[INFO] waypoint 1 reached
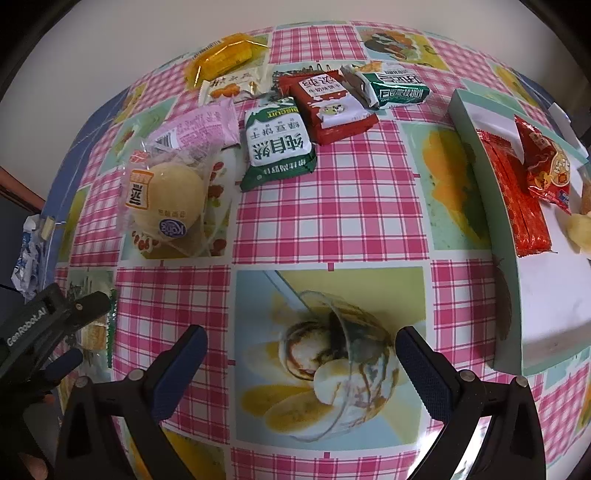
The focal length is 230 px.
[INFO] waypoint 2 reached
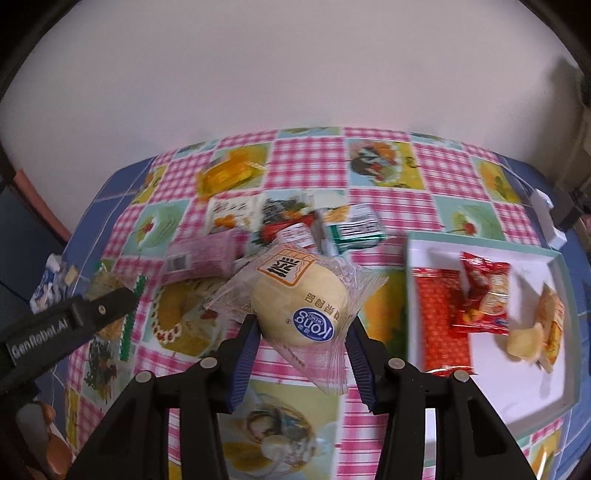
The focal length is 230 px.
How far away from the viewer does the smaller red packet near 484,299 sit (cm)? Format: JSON {"answer_cm": 15.3}
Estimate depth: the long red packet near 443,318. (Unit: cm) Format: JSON {"answer_cm": 18.5}
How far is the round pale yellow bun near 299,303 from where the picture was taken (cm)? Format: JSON {"answer_cm": 10.0}
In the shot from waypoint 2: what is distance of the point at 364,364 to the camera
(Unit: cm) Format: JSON {"answer_cm": 8.0}
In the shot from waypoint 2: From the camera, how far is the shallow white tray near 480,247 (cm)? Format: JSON {"answer_cm": 21.3}
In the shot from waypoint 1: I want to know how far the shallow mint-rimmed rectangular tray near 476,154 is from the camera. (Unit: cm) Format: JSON {"answer_cm": 11.9}
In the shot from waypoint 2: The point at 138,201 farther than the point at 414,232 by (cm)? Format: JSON {"answer_cm": 16.0}
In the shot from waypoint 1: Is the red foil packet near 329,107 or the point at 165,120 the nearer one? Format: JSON {"answer": "red foil packet near 329,107"}
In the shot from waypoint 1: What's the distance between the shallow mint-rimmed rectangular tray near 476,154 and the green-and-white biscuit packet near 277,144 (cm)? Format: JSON {"answer_cm": 15.0}
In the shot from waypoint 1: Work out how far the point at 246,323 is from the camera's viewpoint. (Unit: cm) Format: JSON {"answer_cm": 13.1}
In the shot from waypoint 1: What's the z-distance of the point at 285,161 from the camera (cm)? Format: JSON {"answer_cm": 13.4}
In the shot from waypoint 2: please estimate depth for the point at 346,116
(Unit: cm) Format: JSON {"answer_cm": 36.1}
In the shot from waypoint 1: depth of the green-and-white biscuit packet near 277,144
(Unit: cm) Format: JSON {"answer_cm": 13.2}
